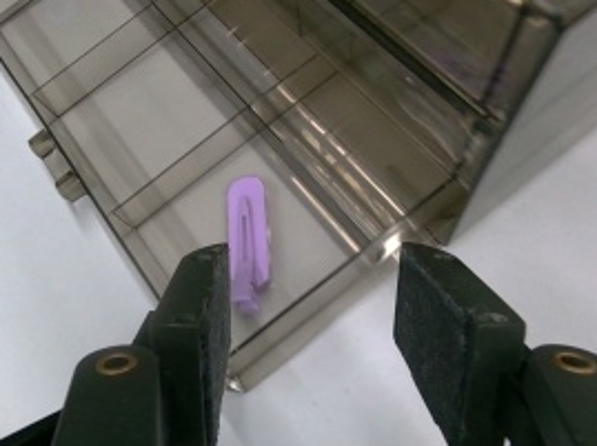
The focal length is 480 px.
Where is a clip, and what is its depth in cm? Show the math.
Location: (249, 242)
Endpoints: (245, 176), (252, 313)
Apparent size = √((252 − 245)² + (313 − 176)²) = 137 px
Real size ≈ 5.3 cm
Depth = focal length × real size / apparent size = 480 × 5.3 / 137 = 18.6 cm
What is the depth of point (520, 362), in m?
0.07
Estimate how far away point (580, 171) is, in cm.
17.2
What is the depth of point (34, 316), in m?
0.19
